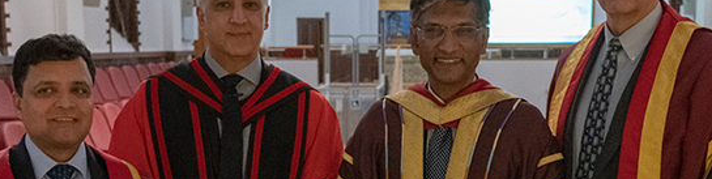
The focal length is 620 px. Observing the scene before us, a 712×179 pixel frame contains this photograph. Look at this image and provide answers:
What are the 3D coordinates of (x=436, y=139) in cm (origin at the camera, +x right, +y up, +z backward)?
(21, -13, -157)

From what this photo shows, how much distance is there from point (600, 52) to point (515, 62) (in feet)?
30.1

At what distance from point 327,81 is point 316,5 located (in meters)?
10.6

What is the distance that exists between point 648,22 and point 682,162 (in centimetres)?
39

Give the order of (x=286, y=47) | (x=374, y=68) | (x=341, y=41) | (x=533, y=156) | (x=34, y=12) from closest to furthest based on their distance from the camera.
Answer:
(x=533, y=156) → (x=34, y=12) → (x=374, y=68) → (x=286, y=47) → (x=341, y=41)

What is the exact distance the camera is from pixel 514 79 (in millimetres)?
10759

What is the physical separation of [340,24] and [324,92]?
1010 cm

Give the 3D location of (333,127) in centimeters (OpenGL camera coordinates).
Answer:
(-6, -11, -182)

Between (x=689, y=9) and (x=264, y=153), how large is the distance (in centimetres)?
1300

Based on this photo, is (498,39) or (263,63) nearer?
(263,63)

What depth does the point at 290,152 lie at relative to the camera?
176 cm

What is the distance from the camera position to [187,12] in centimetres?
1256

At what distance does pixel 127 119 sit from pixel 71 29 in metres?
7.42

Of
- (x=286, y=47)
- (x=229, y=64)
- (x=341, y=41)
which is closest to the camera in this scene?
(x=229, y=64)

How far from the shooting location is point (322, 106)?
182 centimetres

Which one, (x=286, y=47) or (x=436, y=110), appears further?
(x=286, y=47)

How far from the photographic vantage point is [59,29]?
823cm

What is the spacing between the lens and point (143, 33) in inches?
441

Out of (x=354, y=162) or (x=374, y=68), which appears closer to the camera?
(x=354, y=162)

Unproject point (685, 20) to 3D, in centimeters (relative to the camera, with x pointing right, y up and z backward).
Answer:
(89, 19, -163)

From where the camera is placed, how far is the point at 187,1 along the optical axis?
12.4 metres

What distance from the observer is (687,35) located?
155 cm

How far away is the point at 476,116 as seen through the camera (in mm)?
1519
